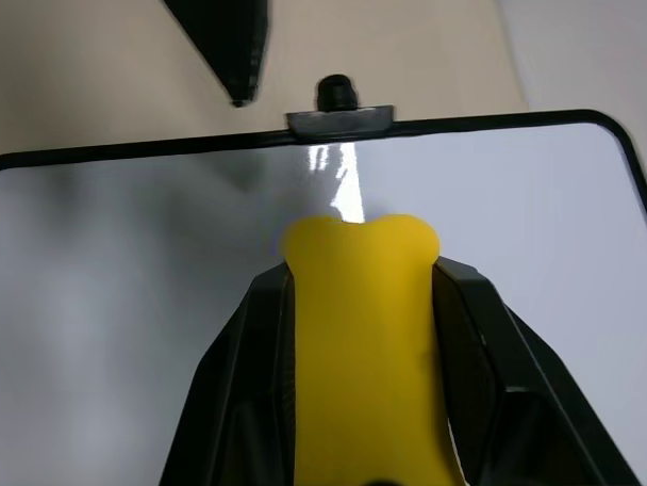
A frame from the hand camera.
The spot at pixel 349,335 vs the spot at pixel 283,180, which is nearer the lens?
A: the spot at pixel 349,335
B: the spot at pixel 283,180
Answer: A: the spot at pixel 349,335
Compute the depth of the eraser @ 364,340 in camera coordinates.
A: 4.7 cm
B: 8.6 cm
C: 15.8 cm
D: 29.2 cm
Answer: B: 8.6 cm
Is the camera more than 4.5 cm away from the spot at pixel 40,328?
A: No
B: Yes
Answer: B: Yes
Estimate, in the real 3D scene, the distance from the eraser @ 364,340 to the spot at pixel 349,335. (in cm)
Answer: 0.3 cm.
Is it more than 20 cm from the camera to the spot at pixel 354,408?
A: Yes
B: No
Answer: B: No
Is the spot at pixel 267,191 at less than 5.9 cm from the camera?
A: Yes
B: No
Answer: B: No
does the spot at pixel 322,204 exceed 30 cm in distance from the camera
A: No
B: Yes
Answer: A: No
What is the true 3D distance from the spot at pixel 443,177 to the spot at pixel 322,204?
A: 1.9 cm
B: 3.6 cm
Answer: B: 3.6 cm
